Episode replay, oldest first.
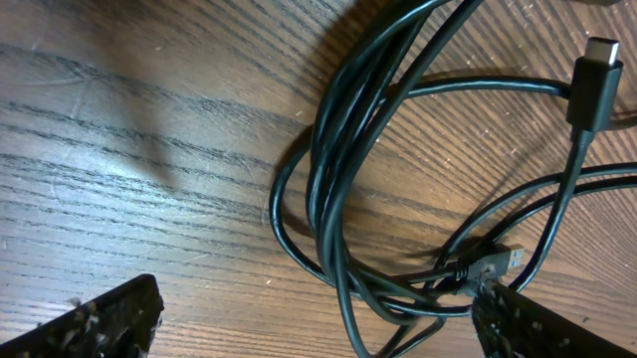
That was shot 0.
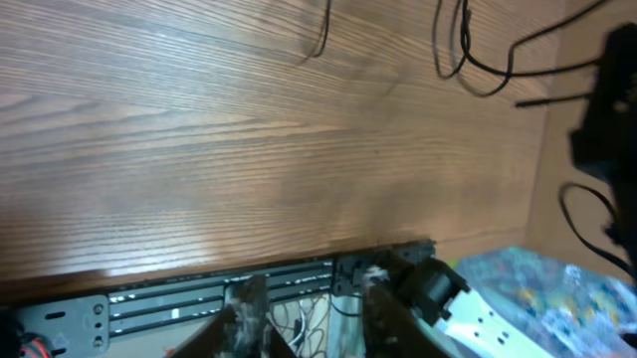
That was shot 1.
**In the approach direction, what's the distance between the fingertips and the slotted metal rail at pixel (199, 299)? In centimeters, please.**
22.8 centimeters

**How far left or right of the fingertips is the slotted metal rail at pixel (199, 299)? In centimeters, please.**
left 15.2 centimeters

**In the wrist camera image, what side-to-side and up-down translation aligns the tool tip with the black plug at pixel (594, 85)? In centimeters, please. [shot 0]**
right 9.2 centimeters / up 5.4 centimeters

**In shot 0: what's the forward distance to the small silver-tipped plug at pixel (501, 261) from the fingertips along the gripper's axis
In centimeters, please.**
7.1 centimeters

